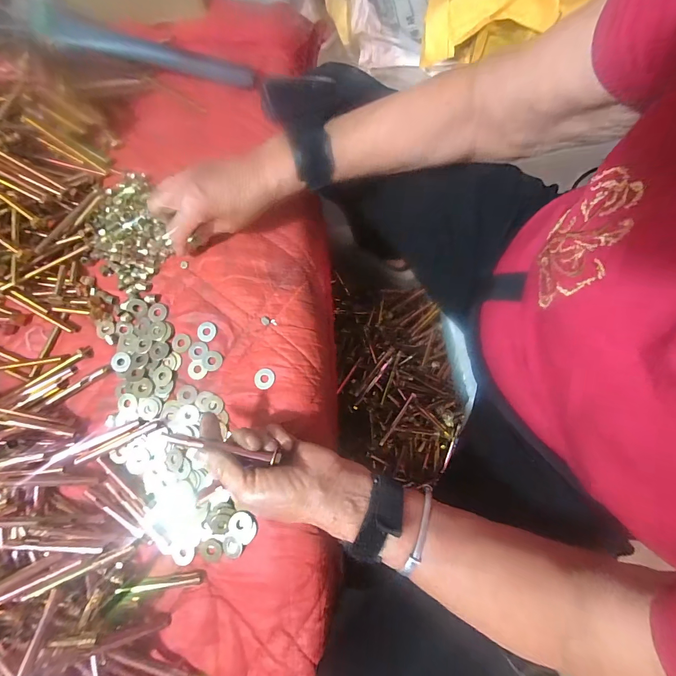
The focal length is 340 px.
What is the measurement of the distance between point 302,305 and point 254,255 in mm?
80

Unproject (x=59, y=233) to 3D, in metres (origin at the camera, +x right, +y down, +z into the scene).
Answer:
(-0.322, -0.120, 0.398)

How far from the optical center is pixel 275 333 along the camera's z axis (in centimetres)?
37.4

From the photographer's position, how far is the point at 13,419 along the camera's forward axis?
348 mm

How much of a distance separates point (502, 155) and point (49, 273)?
20.18 inches

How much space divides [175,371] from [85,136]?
0.34m

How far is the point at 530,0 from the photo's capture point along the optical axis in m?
0.80

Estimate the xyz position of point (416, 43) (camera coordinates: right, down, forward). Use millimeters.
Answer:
(214, -801, 939)

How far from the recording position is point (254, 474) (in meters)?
0.27

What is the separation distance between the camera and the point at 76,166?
43.2cm

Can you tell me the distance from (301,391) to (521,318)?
22.7 centimetres

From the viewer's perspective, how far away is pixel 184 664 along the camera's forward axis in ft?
1.02

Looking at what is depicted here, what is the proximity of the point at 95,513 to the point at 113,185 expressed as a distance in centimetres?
37.9

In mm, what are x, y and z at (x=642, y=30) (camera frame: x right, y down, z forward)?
(162, -164, 184)

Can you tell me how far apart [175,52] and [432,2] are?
731 mm

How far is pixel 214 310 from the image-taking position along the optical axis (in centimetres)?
38.4

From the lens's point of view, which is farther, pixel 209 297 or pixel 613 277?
pixel 209 297

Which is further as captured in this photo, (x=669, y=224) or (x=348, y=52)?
(x=348, y=52)

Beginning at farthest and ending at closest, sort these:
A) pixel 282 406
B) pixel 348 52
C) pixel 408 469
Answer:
pixel 348 52, pixel 408 469, pixel 282 406

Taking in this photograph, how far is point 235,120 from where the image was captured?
44.2cm

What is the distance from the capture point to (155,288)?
400 mm

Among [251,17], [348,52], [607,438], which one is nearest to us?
[607,438]

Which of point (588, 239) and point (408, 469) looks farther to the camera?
point (408, 469)
